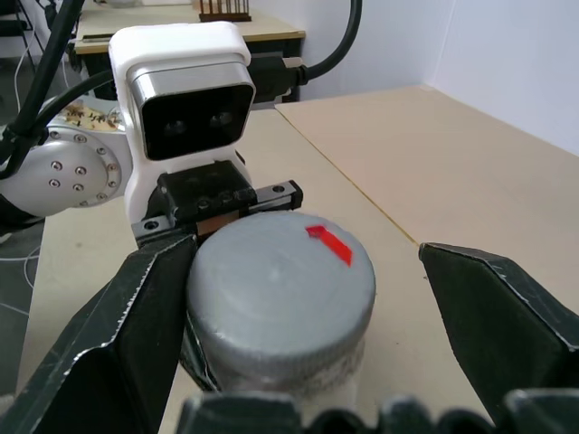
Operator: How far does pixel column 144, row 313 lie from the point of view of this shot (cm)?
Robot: Somewhere near 6.4 centimetres.
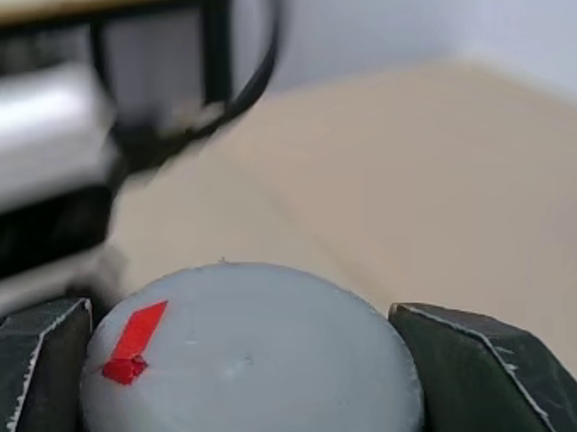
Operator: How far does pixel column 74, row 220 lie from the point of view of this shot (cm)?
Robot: Somewhere near 15.8 centimetres.
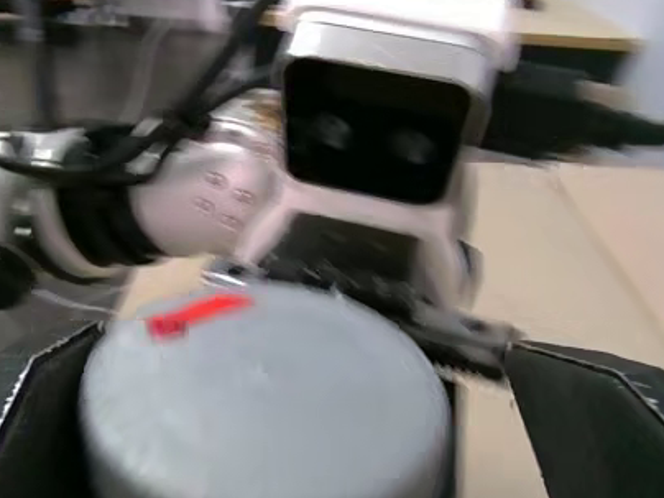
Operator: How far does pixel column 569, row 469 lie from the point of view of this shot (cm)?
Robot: Somewhere near 8.6 centimetres.
